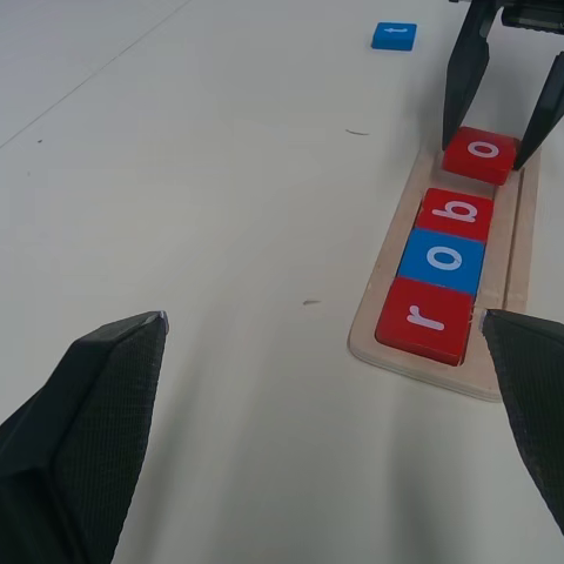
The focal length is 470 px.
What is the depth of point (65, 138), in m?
0.272
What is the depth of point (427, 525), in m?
0.136
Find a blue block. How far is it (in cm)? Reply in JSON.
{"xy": [394, 35], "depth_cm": 32.8}
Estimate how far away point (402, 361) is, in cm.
17.3
